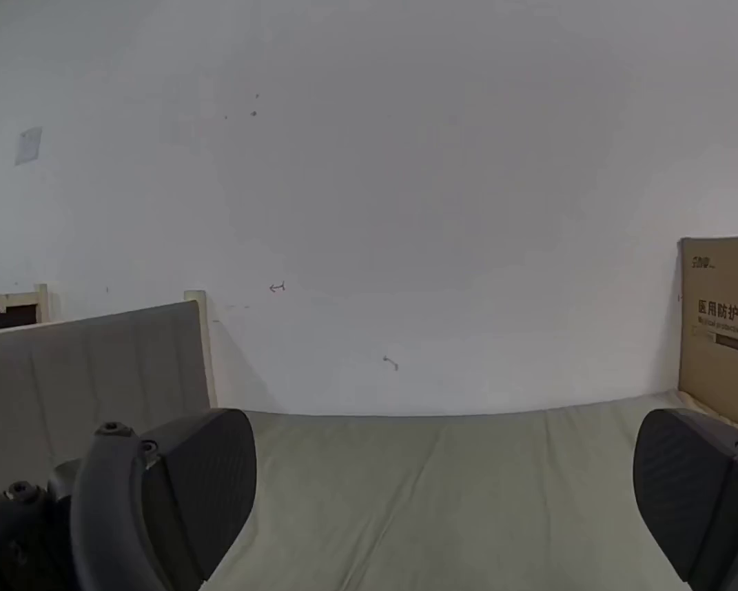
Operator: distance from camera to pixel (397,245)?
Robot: 1103 millimeters.
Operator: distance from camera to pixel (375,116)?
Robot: 1074 millimeters.
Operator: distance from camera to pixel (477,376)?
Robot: 1103 millimeters.
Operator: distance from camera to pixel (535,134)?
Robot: 1000 millimeters.
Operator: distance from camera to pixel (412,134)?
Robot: 1062 millimeters.
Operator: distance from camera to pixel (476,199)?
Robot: 1053 millimeters.
